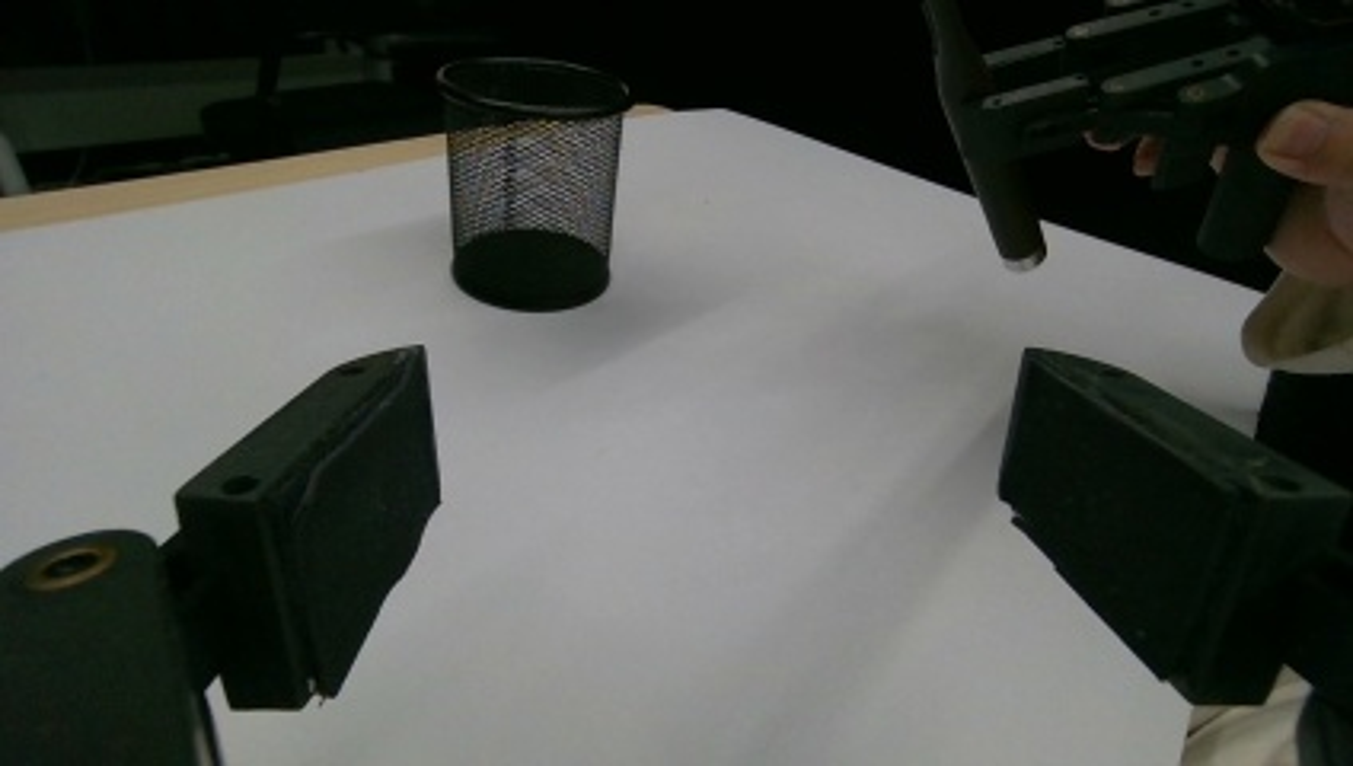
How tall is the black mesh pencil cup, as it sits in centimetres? Approx. 9.9 cm
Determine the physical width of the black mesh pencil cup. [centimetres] Approx. 7.5 cm
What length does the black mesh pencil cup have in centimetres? Approx. 12.9 cm
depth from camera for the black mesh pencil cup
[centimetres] Approx. 29.3 cm
